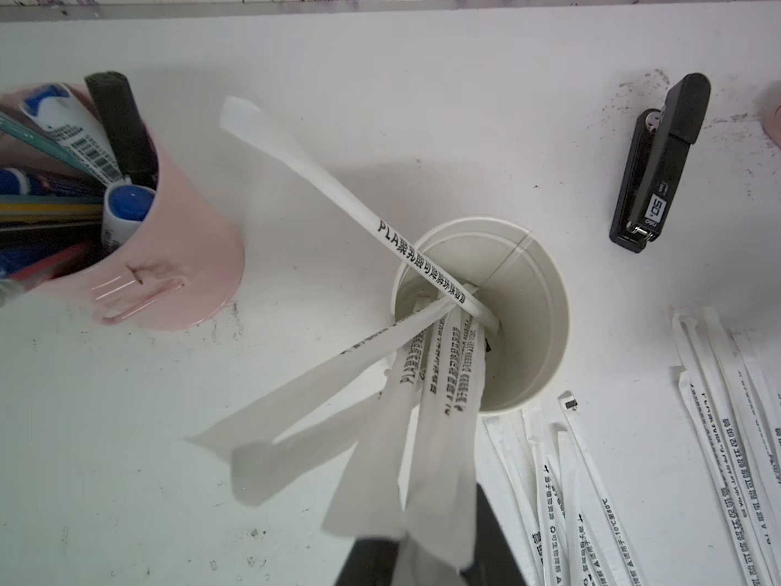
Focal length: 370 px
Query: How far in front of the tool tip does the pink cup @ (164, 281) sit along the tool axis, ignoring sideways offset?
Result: Approx. 11.6 centimeters
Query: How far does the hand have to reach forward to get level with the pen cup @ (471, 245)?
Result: Approx. 13.8 centimeters
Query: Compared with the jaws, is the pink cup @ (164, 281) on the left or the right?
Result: Left
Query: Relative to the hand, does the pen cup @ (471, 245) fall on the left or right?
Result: Right
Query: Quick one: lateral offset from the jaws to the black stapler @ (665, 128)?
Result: Right by 20.2 centimeters
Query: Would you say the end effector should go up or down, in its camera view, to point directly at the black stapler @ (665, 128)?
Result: Up
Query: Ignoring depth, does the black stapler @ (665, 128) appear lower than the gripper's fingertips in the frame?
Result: No
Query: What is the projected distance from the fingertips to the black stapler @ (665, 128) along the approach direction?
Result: Approx. 29.0 centimeters
